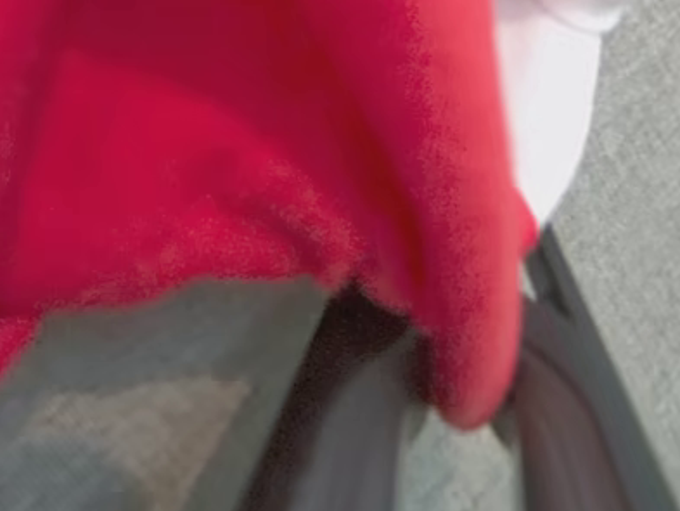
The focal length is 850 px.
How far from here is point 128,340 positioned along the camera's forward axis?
10.2 centimetres

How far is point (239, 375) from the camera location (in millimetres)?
106

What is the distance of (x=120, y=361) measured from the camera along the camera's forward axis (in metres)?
0.102

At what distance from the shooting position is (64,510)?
98mm
